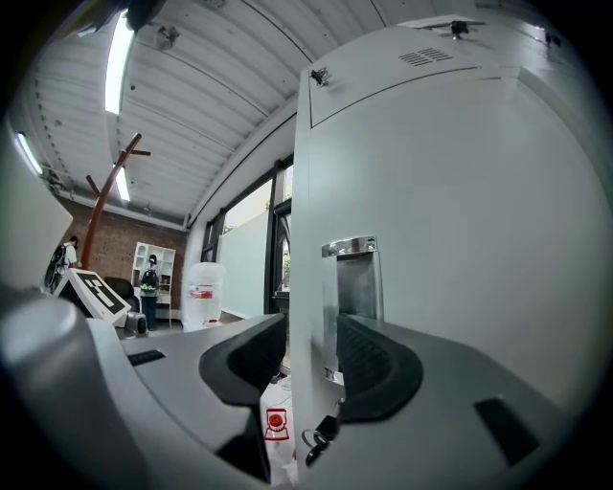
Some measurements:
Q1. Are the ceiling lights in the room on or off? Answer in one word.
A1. On

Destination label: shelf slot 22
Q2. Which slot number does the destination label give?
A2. The label gives slot number 22.

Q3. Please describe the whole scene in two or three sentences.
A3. A wide-angle view past a gripper's dark-padded fingers shows a large pale cabinet or door with a recessed metal handle on the right. On the left is a room with a brick wall, white shelving, a wooden coat-stand-like post and a big clear water jug, with people in the background. Long lights hang from a white ribbed ceiling.

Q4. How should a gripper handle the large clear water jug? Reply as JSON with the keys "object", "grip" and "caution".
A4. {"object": "large clear water jug", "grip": "hold it firmly by the neck or support it from both sides", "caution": "it may be heavy if full, so keep it upright and move slowly"}

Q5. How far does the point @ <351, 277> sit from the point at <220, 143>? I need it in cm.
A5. 229.2 cm.

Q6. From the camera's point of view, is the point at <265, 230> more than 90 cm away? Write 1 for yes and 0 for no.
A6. 1

